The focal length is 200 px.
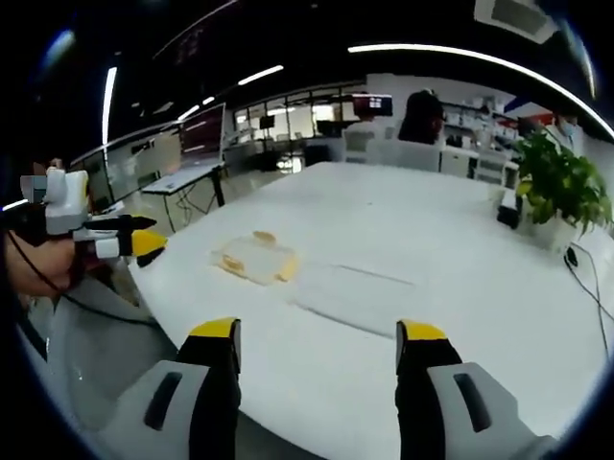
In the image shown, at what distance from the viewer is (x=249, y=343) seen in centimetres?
22.8

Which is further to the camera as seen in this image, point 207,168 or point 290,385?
point 207,168

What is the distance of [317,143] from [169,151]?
14.515 ft

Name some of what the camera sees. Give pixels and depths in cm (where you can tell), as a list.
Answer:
- container (255,259): 38.9 cm
- potted plant (562,187)
- table (432,259): 34.1 cm

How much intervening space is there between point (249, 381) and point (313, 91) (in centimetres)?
625.5

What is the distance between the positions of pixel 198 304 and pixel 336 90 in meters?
6.074

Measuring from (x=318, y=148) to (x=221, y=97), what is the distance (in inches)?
152.20

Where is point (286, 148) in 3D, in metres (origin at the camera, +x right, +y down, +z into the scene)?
(-0.804, -2.365, 5.248)

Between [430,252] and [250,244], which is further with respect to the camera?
[250,244]

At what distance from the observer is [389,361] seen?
0.190 m

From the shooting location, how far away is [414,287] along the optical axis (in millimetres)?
288

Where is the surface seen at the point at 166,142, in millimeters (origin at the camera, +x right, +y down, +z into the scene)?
(-4465, -2736, 4428)

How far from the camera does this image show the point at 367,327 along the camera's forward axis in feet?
0.782

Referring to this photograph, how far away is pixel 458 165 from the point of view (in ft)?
7.396

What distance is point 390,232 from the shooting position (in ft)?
1.439

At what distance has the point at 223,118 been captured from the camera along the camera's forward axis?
0.627m

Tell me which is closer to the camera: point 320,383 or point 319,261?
point 320,383

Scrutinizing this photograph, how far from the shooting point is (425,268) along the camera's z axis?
1.048ft
